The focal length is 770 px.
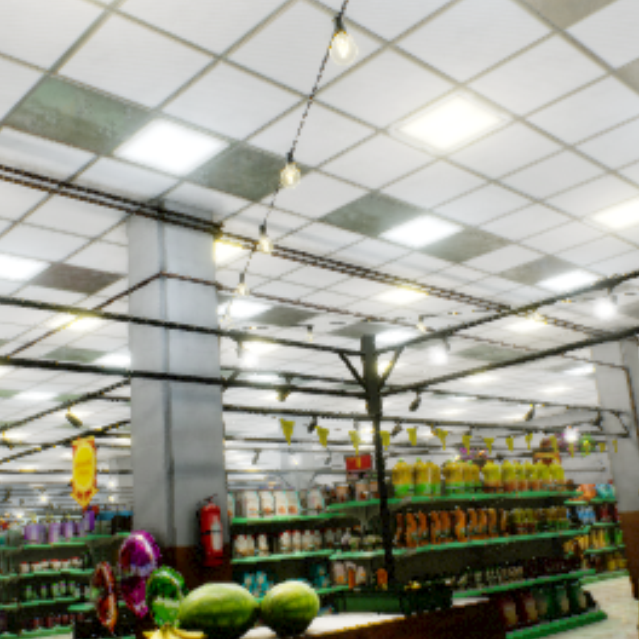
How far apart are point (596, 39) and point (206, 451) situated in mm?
4918

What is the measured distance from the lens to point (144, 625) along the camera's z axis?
7.10 m

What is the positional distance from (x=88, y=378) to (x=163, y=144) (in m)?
9.57

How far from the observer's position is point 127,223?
8.31m

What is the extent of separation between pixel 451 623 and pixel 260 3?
4561 mm

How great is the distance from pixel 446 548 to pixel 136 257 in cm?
567

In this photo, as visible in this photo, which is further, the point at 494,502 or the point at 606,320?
the point at 606,320

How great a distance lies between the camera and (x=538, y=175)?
321 inches

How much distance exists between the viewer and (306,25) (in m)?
5.49

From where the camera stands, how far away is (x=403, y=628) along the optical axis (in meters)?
5.28

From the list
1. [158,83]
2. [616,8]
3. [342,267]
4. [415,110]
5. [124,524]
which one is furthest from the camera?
[124,524]

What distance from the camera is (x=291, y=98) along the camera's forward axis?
6.36 meters

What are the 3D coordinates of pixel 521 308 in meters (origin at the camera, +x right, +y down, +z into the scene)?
(1.74, -0.09, 6.70)

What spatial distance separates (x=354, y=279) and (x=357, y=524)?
547 centimetres

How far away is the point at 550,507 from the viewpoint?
1167cm

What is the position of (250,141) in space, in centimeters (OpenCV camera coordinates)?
(-62, -159, 698)

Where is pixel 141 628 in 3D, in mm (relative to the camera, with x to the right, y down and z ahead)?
(-1655, 2873, 7123)

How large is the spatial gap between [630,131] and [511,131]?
119 cm

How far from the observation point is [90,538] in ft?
45.1

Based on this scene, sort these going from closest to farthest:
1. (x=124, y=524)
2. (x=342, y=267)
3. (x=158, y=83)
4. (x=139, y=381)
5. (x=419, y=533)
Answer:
(x=158, y=83)
(x=139, y=381)
(x=419, y=533)
(x=342, y=267)
(x=124, y=524)

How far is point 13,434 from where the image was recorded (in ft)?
69.6

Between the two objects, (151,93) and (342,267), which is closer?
(151,93)

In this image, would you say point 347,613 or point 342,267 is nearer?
point 347,613
